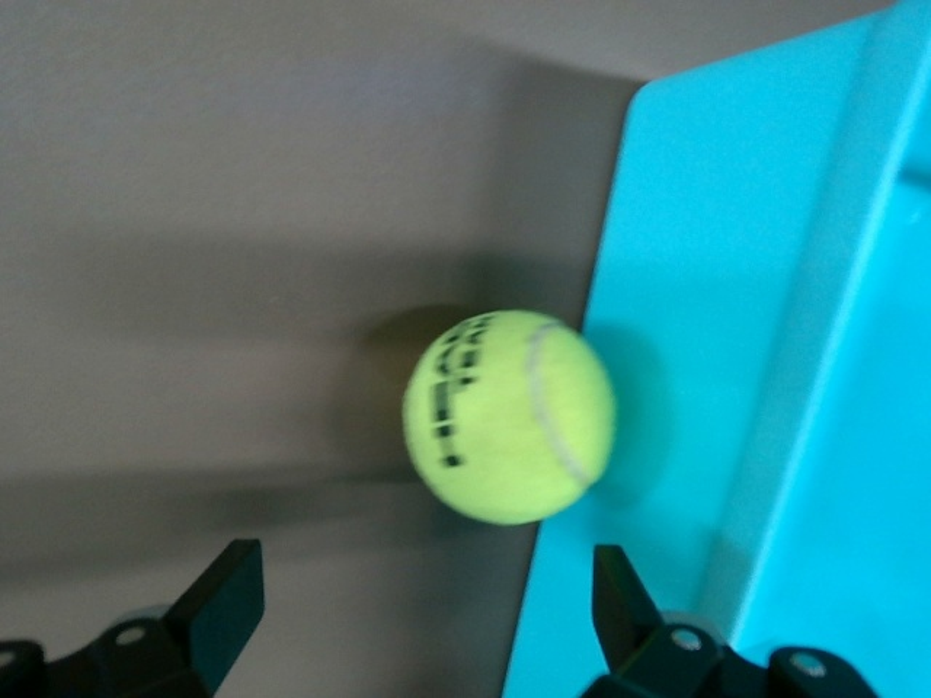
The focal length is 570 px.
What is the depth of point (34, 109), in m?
0.14
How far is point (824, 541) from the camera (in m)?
0.36
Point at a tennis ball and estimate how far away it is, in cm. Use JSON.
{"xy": [511, 413], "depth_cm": 15.6}
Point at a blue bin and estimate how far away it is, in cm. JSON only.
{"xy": [786, 291], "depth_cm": 14.4}
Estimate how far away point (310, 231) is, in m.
0.17
